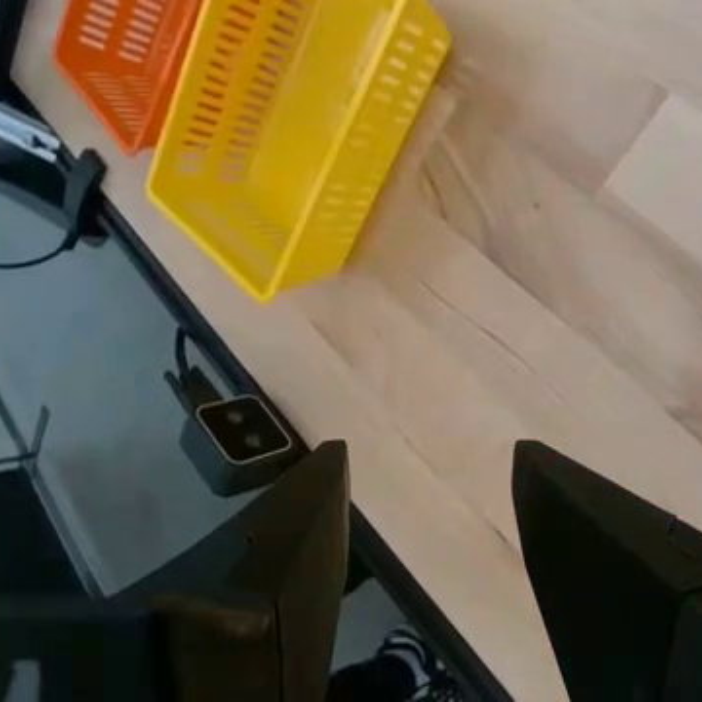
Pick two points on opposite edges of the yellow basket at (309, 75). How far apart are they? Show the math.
Physical size ≈ 11.4 cm
Edge pixels: (183, 72), (386, 172)
Size in pixels = sqrt((386 - 183)^2 + (172 - 72)^2) = 226 px
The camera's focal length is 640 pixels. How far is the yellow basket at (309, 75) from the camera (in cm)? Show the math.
Depth = focal length * physical size / size in pixels = 640 * 11.4 / 226 = 32.3 cm
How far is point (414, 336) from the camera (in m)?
0.311
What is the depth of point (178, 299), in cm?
42.0
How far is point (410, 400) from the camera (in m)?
0.316
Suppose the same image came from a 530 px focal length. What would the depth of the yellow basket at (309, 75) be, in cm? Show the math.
Depth = focal length * physical size / size in pixels = 530 * 11.4 / 226 = 26.7 cm
